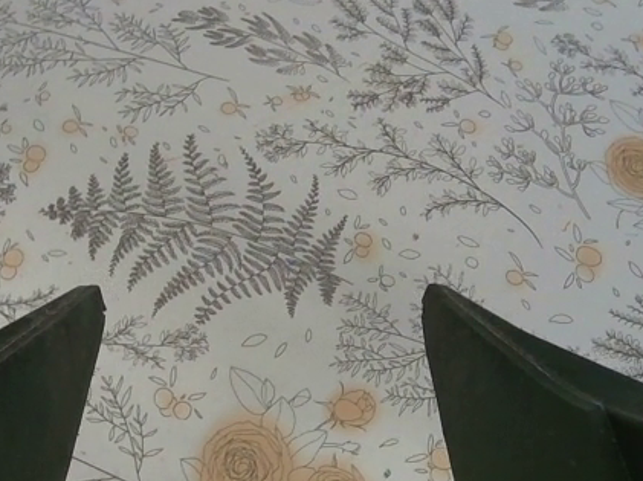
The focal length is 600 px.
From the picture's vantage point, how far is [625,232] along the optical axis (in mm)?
330

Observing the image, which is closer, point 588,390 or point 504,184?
point 588,390

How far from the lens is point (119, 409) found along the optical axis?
270 mm

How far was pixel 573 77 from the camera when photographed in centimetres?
36.5

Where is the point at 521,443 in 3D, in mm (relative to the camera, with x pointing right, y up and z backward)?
(31, -31, -97)

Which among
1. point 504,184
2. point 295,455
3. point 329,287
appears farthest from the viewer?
point 504,184

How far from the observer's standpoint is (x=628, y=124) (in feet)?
1.17

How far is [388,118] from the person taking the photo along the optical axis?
1.120 feet

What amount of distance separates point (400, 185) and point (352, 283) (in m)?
0.06

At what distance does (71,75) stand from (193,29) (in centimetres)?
7.7

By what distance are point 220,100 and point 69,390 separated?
23.9 cm

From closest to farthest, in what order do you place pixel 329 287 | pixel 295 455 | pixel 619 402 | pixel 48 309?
pixel 619 402, pixel 48 309, pixel 295 455, pixel 329 287

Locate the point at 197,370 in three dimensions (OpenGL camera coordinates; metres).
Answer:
(-0.058, -0.061, -0.280)

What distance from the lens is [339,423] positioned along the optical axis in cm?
27.9

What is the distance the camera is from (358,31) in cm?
36.2

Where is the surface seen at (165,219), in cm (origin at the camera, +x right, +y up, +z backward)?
(-8.1, 1.1, -30.6)

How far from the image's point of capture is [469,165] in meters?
0.34

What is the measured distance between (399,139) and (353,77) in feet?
0.16

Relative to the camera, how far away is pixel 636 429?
0.07m

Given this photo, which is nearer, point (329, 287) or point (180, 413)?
point (180, 413)

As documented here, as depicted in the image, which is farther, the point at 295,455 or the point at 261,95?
the point at 261,95

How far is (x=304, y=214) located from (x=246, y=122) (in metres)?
0.06

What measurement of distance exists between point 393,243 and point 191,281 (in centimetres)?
10.5
